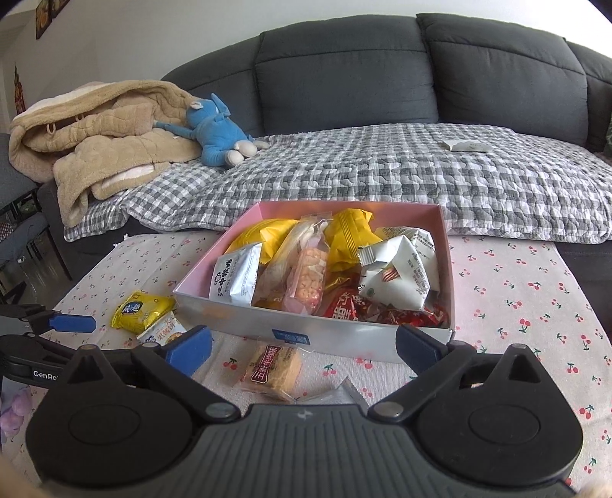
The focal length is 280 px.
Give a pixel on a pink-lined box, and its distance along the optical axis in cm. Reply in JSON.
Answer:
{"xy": [245, 312], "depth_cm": 23.2}

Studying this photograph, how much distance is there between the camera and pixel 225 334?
267 mm

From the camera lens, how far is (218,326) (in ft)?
0.871

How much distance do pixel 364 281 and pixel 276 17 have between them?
1.185 metres

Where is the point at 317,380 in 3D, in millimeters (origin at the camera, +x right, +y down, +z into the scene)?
(11, 93, 210)

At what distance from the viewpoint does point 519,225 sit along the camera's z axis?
29.4 centimetres

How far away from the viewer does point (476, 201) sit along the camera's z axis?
0.319 metres

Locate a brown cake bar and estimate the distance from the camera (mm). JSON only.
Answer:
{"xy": [274, 370], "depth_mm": 200}

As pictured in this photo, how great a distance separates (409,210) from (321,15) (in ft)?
3.272

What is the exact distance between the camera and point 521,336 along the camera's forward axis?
0.193 metres

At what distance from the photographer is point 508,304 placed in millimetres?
226

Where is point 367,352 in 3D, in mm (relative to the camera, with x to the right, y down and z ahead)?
(50, 71, 211)

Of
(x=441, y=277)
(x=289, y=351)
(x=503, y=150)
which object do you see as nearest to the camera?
(x=289, y=351)

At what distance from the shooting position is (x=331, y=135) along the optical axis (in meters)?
0.726

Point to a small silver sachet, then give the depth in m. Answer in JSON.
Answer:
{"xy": [337, 395], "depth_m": 0.186}

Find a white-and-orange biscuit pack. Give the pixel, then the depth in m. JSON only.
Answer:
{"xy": [165, 331], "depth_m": 0.256}

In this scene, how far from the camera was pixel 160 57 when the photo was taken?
102.8 centimetres

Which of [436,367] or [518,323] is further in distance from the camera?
[518,323]

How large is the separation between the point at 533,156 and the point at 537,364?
0.506m

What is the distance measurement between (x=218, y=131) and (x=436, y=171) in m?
0.602

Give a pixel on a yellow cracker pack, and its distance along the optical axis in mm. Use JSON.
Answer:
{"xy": [140, 309], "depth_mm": 292}

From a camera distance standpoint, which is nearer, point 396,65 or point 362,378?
point 362,378
